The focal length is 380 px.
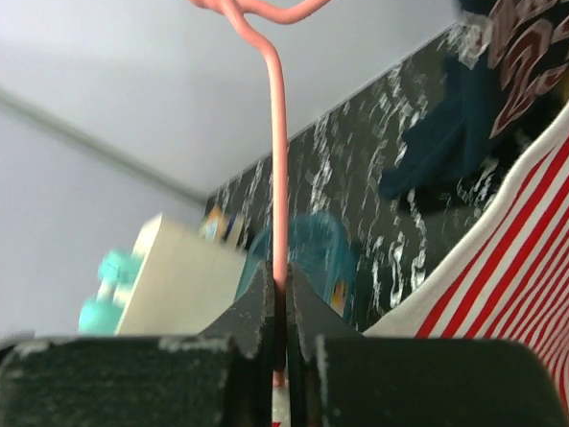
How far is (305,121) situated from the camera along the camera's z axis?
0.989 meters

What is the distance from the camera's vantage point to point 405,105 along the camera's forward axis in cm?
74.6

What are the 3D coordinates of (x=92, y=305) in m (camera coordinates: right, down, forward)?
(-0.338, 0.162, 0.655)

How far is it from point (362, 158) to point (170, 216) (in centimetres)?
65.9

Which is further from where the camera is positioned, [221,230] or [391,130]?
[221,230]

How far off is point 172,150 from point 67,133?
281 millimetres

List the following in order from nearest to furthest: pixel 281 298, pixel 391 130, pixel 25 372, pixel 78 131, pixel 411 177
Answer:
pixel 25 372
pixel 281 298
pixel 411 177
pixel 391 130
pixel 78 131

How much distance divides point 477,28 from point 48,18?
0.848 meters

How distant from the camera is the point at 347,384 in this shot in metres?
0.031

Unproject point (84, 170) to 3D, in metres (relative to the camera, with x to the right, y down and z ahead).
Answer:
(-0.550, -0.119, 1.033)

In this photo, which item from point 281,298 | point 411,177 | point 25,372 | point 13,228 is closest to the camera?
point 25,372

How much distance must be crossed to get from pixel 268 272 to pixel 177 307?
0.594 meters

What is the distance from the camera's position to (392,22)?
2.486 ft

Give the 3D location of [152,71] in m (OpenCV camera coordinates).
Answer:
(-0.306, -0.328, 0.871)

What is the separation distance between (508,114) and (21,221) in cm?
99.2

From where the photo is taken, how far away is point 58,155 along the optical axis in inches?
39.22

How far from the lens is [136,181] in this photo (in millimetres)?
1132

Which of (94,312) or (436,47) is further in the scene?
(436,47)

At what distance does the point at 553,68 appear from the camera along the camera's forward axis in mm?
367

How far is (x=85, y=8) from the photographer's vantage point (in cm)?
75.5

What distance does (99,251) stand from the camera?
0.974 meters

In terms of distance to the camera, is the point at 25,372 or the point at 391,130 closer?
the point at 25,372

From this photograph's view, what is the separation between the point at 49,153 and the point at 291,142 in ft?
2.098
